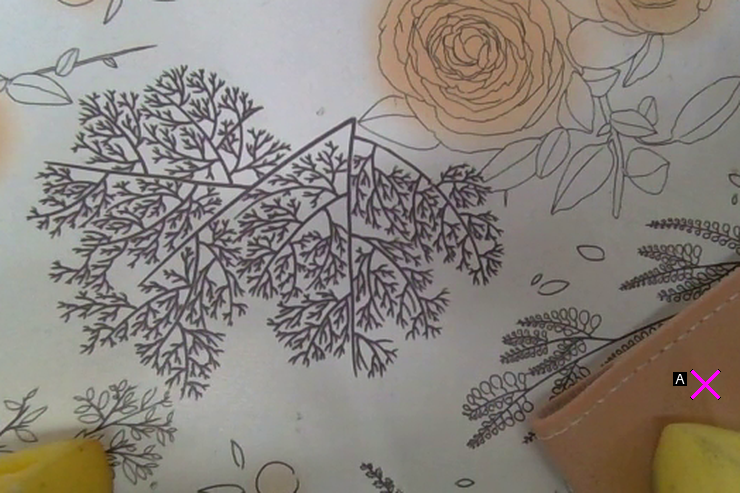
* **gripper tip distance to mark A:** 5.7 cm
